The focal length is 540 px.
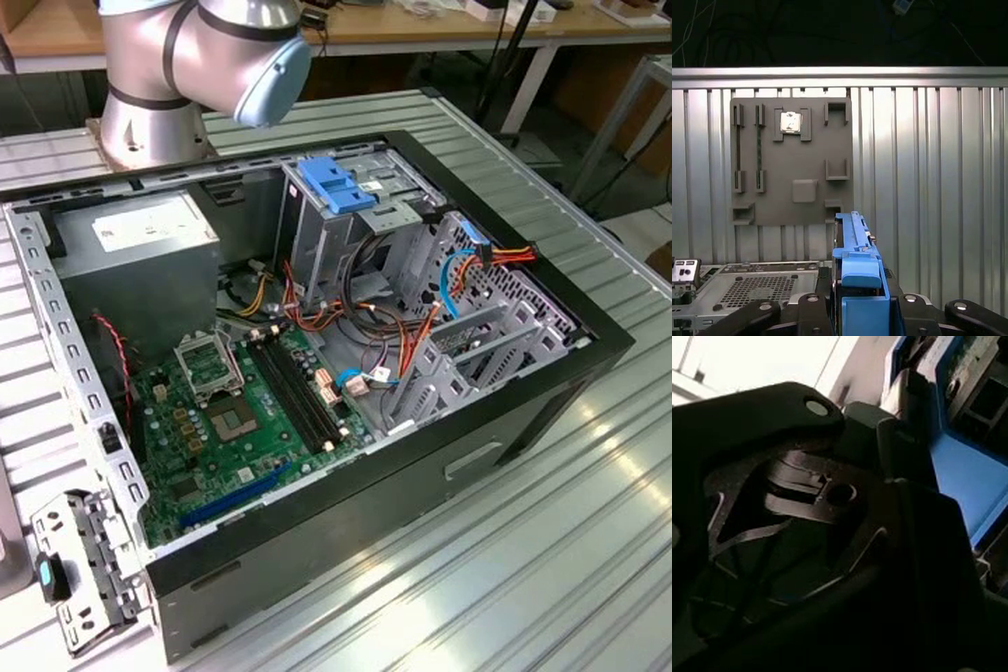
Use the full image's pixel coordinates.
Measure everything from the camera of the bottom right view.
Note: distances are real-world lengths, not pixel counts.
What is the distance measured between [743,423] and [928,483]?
37 mm

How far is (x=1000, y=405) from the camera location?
125 millimetres

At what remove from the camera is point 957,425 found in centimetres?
13.0

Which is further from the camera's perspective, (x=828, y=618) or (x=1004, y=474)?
(x=1004, y=474)

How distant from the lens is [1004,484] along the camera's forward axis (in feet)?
0.420

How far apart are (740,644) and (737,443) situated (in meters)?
0.036

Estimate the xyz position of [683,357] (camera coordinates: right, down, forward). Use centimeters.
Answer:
(-14.3, -13.6, 50.7)

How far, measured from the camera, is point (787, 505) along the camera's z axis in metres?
0.109

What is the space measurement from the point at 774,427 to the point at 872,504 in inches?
0.91

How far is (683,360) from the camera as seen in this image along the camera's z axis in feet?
1.670

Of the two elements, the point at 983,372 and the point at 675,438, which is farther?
the point at 983,372

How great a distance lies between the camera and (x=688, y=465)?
0.085 meters

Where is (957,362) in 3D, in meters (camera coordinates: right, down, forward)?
(0.034, -0.041, 0.151)

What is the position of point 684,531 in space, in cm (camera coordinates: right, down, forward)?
(-2.0, 0.4, 7.5)

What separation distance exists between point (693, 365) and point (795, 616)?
475mm

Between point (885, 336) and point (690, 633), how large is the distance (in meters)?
0.418

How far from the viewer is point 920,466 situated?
11.0 cm

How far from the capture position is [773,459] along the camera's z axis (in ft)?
0.345

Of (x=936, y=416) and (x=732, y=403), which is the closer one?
(x=732, y=403)

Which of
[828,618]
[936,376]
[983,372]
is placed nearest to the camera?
[828,618]

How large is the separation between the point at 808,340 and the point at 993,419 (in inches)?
14.89

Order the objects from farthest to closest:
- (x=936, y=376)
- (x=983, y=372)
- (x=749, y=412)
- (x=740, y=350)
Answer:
1. (x=740, y=350)
2. (x=936, y=376)
3. (x=983, y=372)
4. (x=749, y=412)

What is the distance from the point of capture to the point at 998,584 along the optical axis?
125mm
